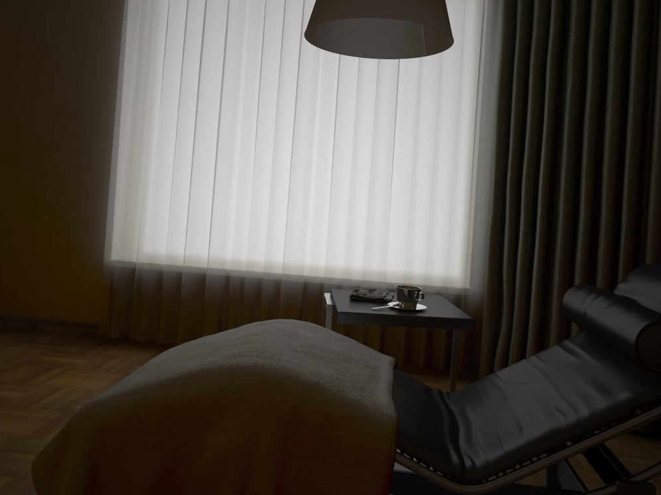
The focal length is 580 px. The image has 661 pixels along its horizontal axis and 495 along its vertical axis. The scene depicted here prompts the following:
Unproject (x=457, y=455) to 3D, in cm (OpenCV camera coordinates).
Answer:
(30, 50, 145)

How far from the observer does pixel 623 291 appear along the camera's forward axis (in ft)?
5.84

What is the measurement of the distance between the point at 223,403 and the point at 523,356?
6.29ft

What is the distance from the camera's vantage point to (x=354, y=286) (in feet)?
10.7

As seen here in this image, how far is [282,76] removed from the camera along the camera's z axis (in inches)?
125

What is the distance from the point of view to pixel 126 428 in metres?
1.44

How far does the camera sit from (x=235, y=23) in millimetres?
3167

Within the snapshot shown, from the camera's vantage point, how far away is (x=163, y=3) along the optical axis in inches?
126

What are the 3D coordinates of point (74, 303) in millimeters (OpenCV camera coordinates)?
(-1518, 332, 3494)

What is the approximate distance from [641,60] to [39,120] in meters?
3.23

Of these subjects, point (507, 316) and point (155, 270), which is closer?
point (507, 316)

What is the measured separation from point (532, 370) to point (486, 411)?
0.73 feet

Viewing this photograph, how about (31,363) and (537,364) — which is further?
(31,363)

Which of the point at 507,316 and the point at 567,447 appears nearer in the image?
the point at 567,447

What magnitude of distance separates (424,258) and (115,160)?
184 cm

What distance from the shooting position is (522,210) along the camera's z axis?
286cm

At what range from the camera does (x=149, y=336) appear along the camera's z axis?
3.37m

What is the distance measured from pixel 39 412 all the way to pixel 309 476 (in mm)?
1471

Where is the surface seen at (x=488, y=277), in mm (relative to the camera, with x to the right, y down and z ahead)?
(822, 154, 3054)

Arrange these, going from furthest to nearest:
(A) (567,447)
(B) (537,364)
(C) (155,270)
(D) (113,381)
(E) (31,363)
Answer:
(C) (155,270)
(E) (31,363)
(D) (113,381)
(B) (537,364)
(A) (567,447)

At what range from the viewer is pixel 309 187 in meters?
3.21

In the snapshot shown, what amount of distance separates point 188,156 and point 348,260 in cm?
108

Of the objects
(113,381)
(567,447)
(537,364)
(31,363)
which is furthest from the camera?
(31,363)
